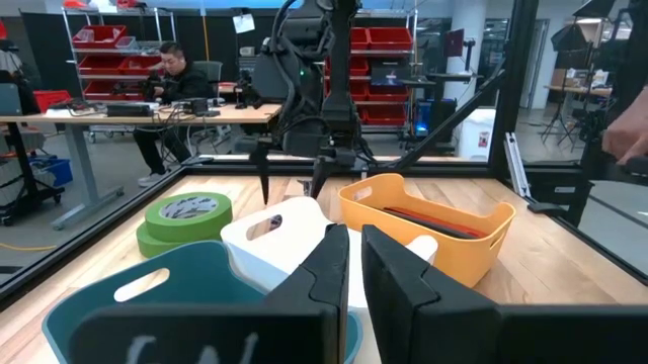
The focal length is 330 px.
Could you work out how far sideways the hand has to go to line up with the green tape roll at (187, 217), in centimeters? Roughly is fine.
Left by 20 centimeters

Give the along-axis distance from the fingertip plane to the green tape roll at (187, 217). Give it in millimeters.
311 millimeters

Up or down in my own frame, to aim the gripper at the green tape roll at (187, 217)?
Down

